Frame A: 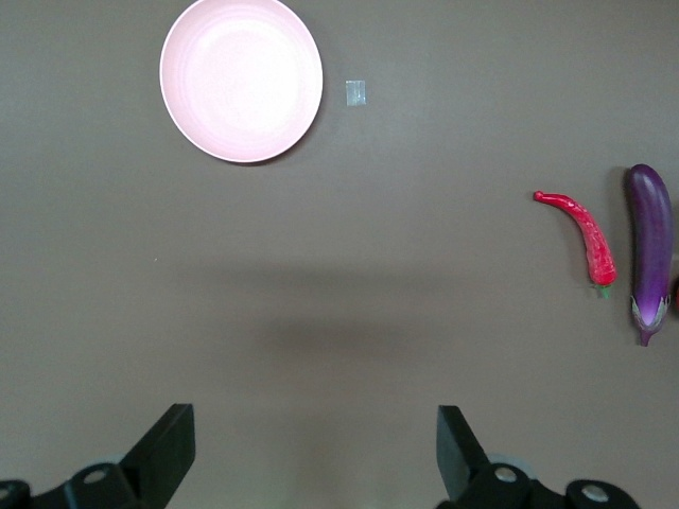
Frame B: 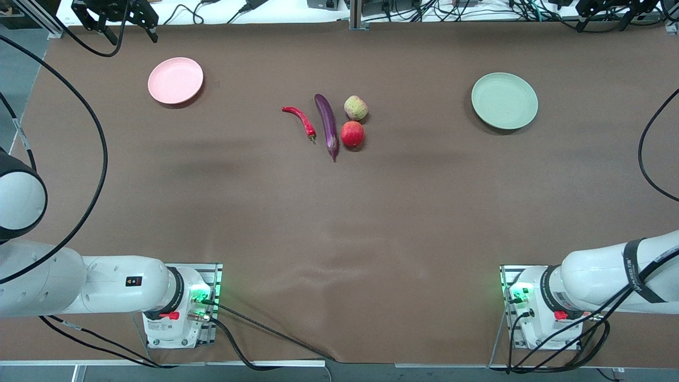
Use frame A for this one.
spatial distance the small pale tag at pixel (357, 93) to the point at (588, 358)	19 inches
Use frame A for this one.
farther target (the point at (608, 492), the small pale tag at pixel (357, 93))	the small pale tag at pixel (357, 93)
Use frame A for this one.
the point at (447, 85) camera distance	20 inches
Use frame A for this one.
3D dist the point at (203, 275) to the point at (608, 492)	21 inches
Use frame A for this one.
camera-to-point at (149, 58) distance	20 inches
